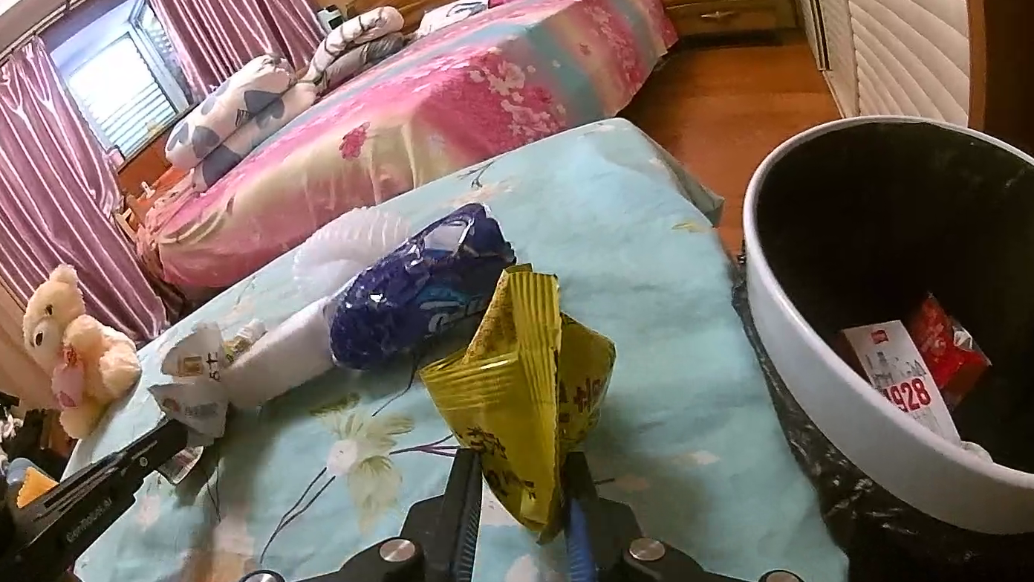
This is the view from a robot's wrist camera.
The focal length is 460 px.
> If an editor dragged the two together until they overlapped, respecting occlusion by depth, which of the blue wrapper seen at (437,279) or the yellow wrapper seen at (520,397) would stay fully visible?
The yellow wrapper
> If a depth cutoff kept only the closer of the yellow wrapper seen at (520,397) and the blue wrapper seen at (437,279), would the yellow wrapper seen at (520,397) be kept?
Yes
